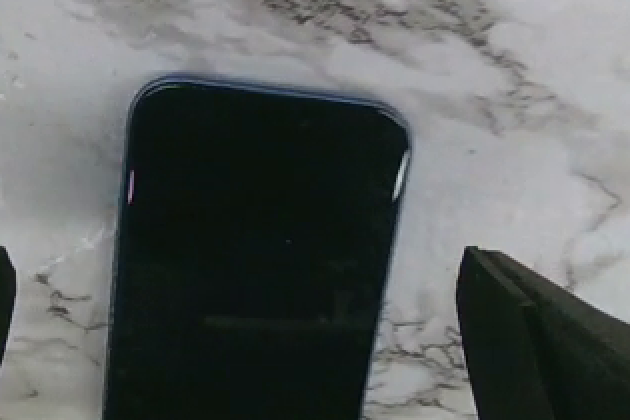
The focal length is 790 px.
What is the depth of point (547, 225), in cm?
21.6
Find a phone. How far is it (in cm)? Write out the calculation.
Location: (259, 193)
Opposite edges: (111, 317), (371, 346)
Apparent span = √((371 - 111)² + (346 - 317)²) = 262 px
True span ≈ 7.0 cm
Depth = focal length · true span / apparent span = 790 · 7.0 / 262 = 21.1 cm
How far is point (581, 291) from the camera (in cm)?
22.3
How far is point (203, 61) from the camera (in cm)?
19.8
